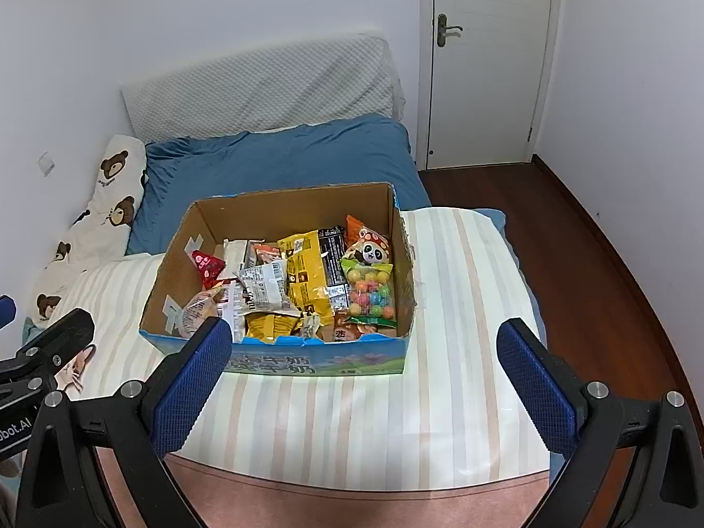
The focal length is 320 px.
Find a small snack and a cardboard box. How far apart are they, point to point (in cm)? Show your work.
Small snack: pixel (366, 246), depth ≈ 49.6 cm
Cardboard box: pixel (270, 215), depth ≈ 55.3 cm
Gap in the image plane ≈ 17.5 cm
Depth gap = 55.3 - 49.6 = 5.7 cm
Straight-line distance = √(gap in the image plane² + depth gap²) = √(17.5² + 5.7²) = 18.4 cm
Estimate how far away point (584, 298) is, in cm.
145.6
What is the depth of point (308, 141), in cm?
168.9
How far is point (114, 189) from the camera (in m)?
1.167
